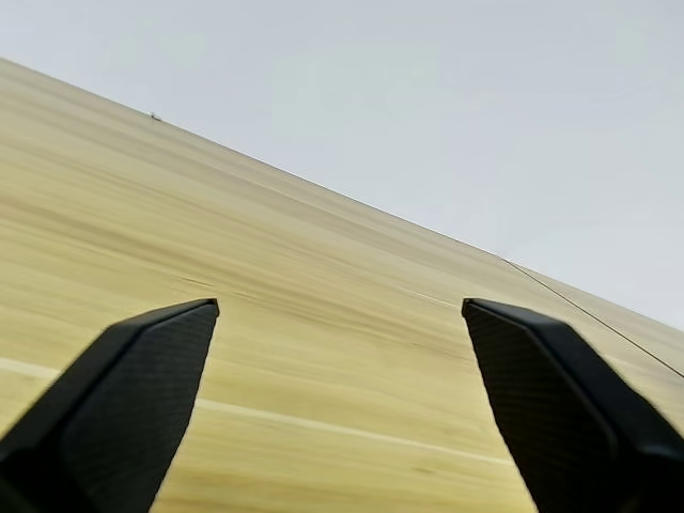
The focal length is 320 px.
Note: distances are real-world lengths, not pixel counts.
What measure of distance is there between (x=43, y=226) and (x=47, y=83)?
41.1 centimetres

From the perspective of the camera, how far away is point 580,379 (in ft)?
0.182

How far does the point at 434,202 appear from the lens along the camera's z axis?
566 millimetres

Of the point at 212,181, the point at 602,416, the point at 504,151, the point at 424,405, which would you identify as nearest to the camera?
the point at 602,416

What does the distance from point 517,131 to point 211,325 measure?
572 mm

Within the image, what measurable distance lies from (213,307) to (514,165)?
1.901ft

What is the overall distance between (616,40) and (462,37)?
9.04 inches

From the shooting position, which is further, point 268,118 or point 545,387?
point 268,118

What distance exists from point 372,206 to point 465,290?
22.3cm

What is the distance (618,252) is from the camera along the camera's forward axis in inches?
24.64

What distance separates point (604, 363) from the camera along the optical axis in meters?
0.060

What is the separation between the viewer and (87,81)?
1.547 feet

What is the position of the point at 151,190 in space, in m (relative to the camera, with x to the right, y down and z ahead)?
(-0.176, -0.078, 0.297)

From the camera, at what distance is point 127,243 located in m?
0.215

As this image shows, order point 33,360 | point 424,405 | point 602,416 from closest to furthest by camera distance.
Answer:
1. point 602,416
2. point 33,360
3. point 424,405

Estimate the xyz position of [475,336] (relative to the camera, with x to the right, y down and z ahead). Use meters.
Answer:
(0.039, 0.018, 0.096)

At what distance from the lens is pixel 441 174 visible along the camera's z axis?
54.2 centimetres

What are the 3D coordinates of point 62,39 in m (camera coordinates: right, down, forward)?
(-0.392, -0.331, 0.440)

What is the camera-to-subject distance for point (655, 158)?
54.2cm

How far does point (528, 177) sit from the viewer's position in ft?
1.812

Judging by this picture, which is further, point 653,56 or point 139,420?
point 653,56

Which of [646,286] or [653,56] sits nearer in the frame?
[653,56]

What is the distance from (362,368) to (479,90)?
0.469m
